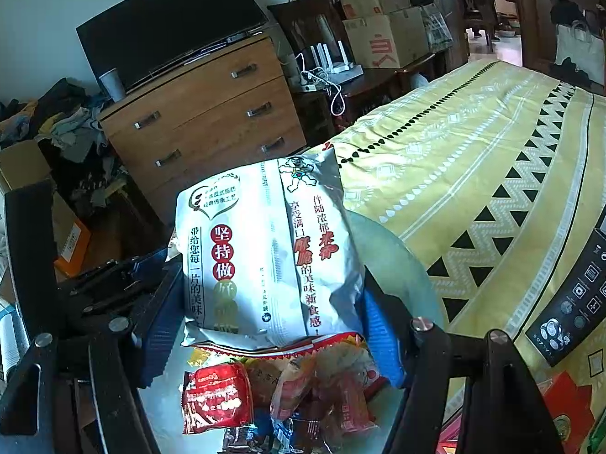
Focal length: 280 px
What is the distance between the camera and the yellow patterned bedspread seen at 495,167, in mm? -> 419 millimeters
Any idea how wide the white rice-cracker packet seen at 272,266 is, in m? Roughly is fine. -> 0.06 meters
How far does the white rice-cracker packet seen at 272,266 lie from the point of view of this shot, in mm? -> 95 millimeters
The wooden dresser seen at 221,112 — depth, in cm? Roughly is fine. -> 107 centimeters
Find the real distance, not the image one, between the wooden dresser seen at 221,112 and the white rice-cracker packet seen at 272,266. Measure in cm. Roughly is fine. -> 106 centimeters
